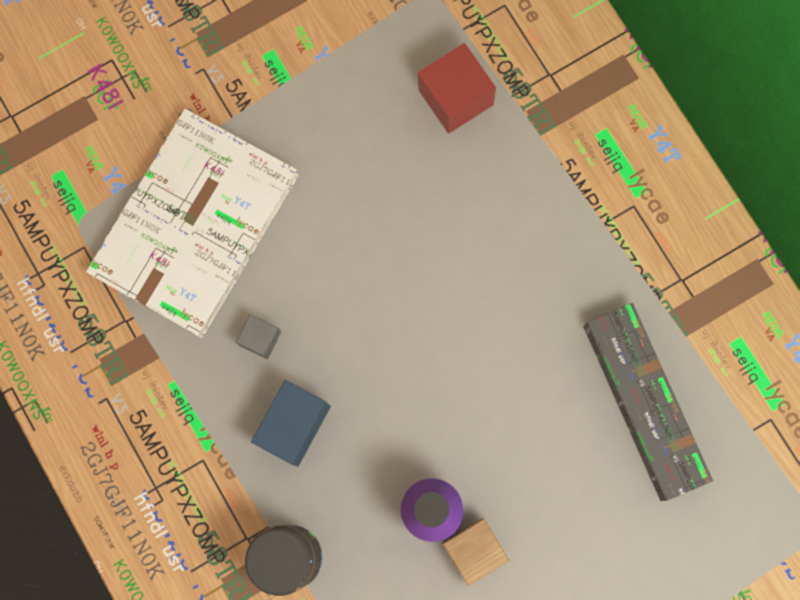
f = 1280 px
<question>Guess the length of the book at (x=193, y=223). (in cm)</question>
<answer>about 19.0cm</answer>
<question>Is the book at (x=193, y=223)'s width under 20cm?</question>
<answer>yep</answer>
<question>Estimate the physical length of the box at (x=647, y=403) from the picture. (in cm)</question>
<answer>about 18.3cm</answer>
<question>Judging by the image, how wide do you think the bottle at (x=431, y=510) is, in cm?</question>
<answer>about 5.4cm</answer>
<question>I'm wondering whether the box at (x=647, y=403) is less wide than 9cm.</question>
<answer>yep</answer>
